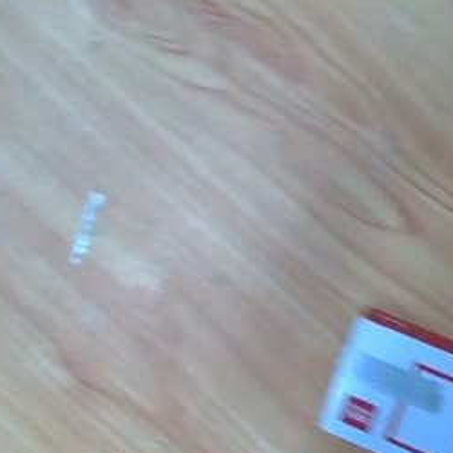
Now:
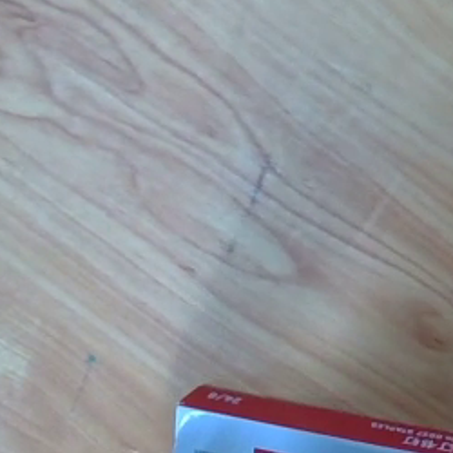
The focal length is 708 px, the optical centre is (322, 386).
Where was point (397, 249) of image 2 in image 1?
out of view
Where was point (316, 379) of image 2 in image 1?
[405, 307]
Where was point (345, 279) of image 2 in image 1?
[439, 234]
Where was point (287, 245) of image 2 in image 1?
[399, 205]
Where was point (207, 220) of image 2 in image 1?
[340, 181]
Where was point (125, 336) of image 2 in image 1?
[254, 264]
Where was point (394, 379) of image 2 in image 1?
out of view
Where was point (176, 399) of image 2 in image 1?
[288, 316]
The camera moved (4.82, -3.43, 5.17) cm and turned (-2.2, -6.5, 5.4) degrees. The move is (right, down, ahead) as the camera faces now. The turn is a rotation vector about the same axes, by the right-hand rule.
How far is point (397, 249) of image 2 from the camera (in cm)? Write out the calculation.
In image 1: out of view, so can't triangulate
Depth by eye ≈ 14.2 cm
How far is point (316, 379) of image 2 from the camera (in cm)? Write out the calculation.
In image 1: (405, 307)
Lens distortion: small
Corrected for the turn = (405, 307) rotated by (2.2, 6.5, -5.4) degrees = (479, 266)
Parallax in x = 479 - 316 = 163 px
Pixels from centre = 479 - 322 = 157 px
Depth = (focal length × move right - pixels from centre × move ahead) / parallax = (708 × 4.82 - 157 × 5.17) / 163 = (3412.56 - 811.69) / 163 = 2600.87 / 163 = 16.0 cm
